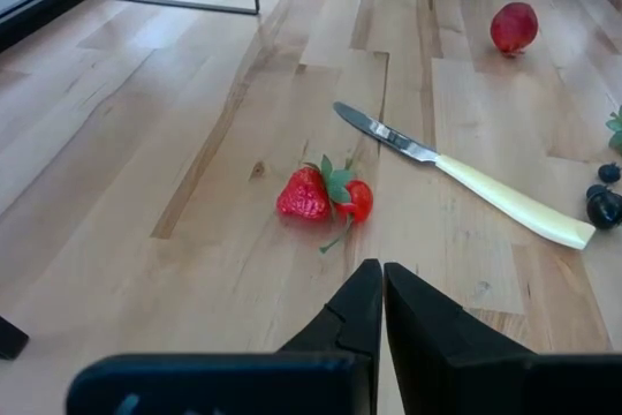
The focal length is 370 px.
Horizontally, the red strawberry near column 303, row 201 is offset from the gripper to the left.
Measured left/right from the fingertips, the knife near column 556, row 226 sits 4.7 in to the right.
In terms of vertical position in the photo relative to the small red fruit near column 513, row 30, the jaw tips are further down.
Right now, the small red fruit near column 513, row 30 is 14.9 in from the gripper tips.
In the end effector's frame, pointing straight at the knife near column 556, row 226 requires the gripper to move down.
